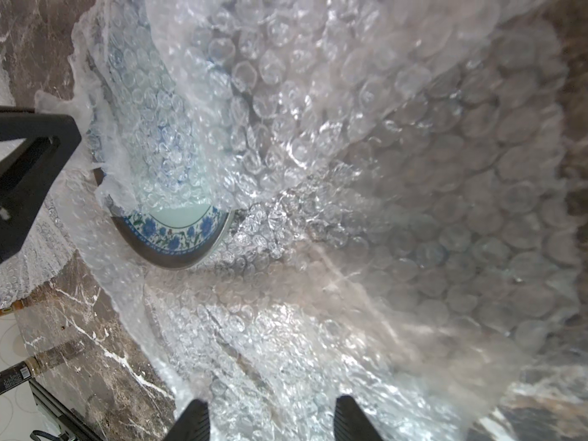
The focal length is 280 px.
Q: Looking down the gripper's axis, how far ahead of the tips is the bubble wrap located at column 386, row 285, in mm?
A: Approx. 43 mm.
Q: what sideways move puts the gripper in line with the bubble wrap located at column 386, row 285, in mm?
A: 50 mm to the right.
